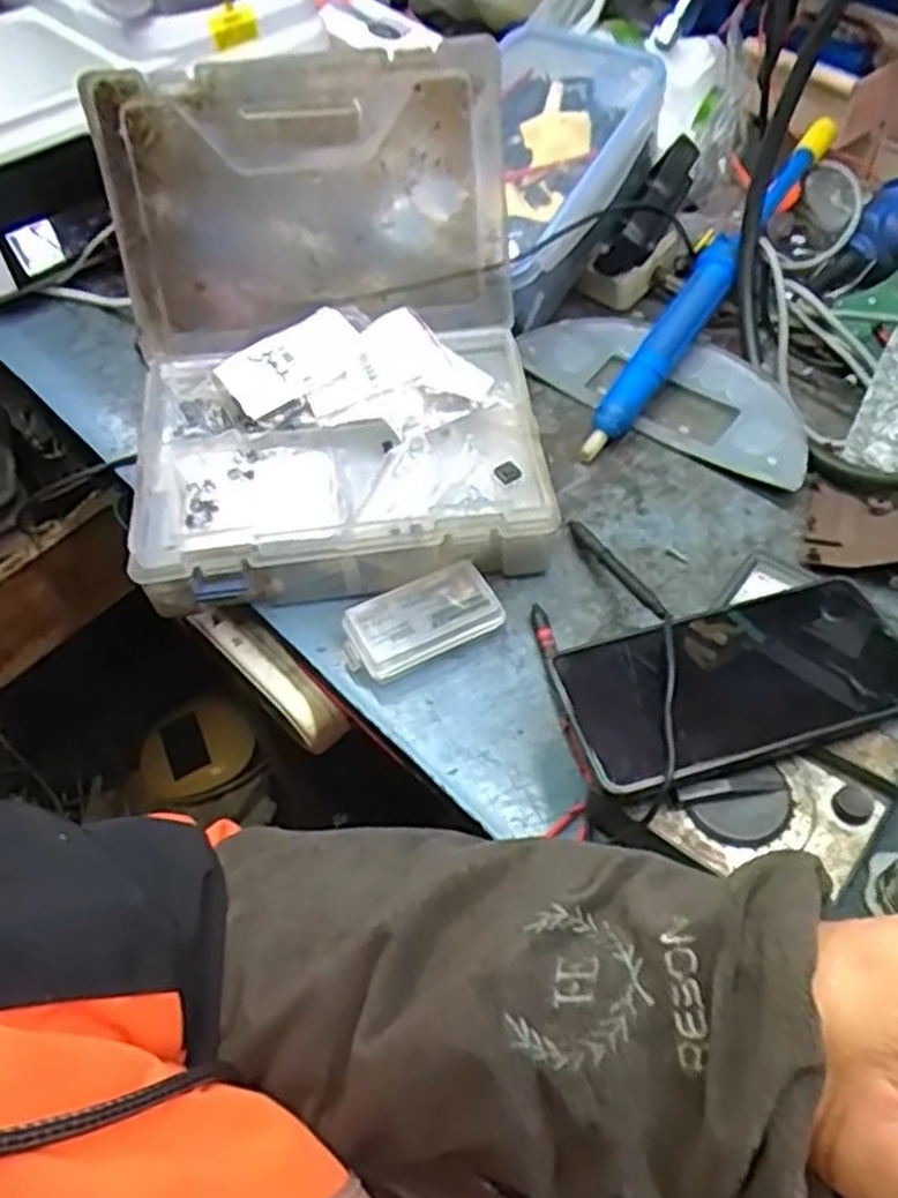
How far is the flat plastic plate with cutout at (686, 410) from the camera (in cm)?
58.9
